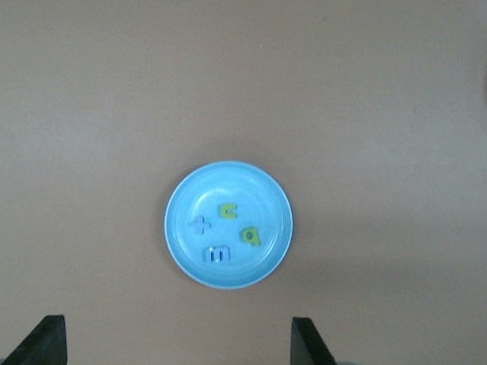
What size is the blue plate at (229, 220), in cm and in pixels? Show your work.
Actual span: about 19.9 cm
Opposite edges: (165, 225), (292, 225)
Apparent span = 292 - 165 = 127 px
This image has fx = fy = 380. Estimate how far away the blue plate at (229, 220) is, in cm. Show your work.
Distance from the camera = focal length * actual span / apparent span = 380 * 19.9 / 127 = 59.5 cm
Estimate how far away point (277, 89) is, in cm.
61.0
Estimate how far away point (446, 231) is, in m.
0.626
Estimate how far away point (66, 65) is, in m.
0.603
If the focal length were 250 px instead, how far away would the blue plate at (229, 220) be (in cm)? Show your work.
Distance from the camera = focal length * actual span / apparent span = 250 * 19.9 / 127 = 39.2 cm
